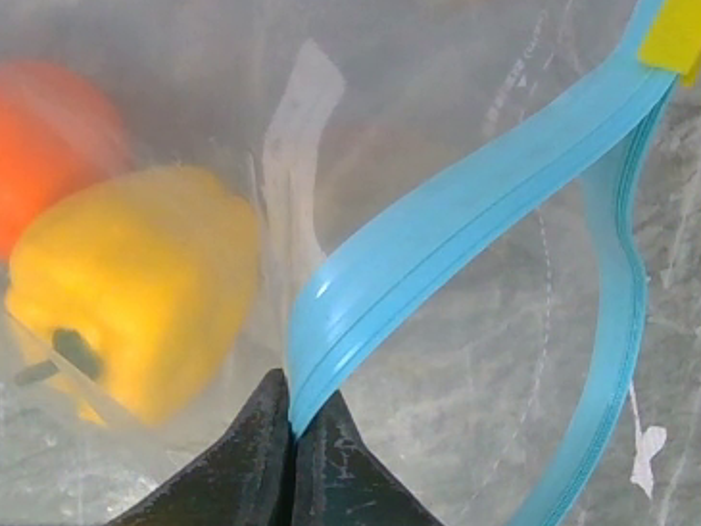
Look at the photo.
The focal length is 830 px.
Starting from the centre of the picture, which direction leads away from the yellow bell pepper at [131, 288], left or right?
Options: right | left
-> right
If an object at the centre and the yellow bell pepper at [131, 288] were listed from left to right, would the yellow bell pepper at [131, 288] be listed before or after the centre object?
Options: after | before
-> before
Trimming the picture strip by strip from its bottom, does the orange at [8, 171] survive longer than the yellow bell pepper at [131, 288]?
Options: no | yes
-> yes
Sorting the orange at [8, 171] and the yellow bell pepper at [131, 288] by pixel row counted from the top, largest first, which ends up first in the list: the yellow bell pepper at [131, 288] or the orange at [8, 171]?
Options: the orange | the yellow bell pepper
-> the yellow bell pepper
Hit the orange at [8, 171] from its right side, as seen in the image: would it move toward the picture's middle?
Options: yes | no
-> no
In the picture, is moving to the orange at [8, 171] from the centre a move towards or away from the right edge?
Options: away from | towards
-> away from
